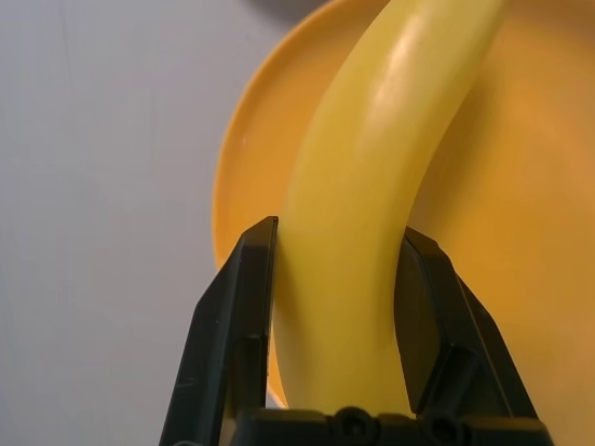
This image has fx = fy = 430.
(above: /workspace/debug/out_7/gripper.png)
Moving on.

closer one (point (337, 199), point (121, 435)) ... point (337, 199)
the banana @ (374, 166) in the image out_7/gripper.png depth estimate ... 9.7 centimetres
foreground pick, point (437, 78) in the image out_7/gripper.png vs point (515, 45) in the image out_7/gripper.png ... point (437, 78) in the image out_7/gripper.png
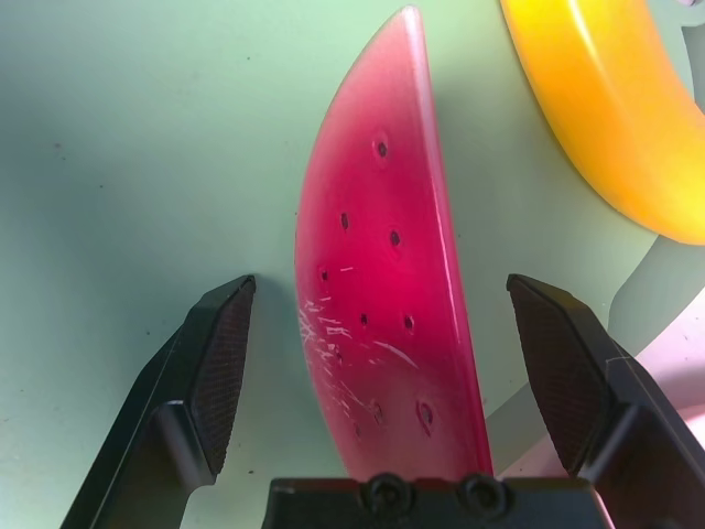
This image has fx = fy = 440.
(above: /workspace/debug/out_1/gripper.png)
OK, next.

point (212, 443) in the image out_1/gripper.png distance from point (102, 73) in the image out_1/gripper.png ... 10.3 centimetres
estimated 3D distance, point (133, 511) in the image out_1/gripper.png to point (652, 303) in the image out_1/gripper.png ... 18.3 centimetres
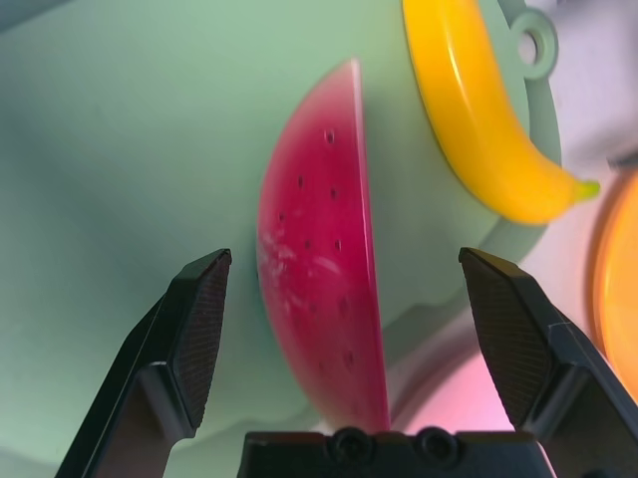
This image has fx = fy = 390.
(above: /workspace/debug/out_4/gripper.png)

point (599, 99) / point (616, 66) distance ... 2.2 centimetres
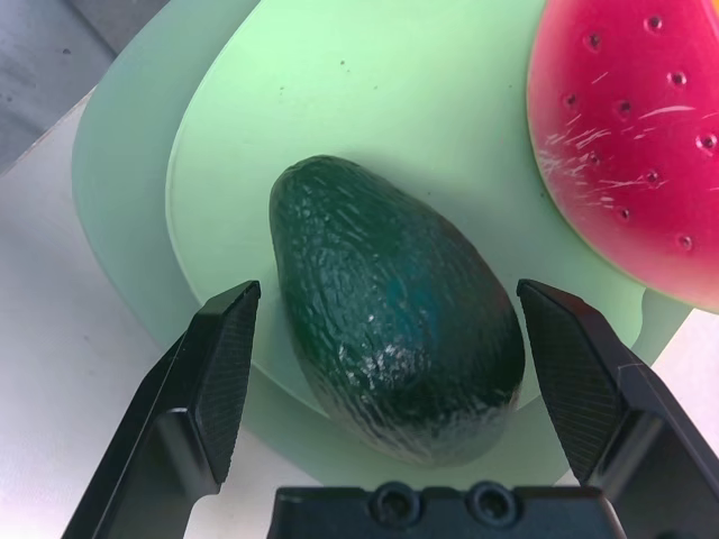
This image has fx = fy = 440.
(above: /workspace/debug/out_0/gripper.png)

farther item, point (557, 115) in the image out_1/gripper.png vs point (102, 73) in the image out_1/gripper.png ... point (557, 115) in the image out_1/gripper.png
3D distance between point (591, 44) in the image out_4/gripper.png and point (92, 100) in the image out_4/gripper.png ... 26.5 centimetres
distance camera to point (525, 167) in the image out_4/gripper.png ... 18.8 centimetres
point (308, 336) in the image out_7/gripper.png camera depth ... 10.1 centimetres
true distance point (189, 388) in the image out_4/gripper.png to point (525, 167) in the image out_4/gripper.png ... 17.8 centimetres
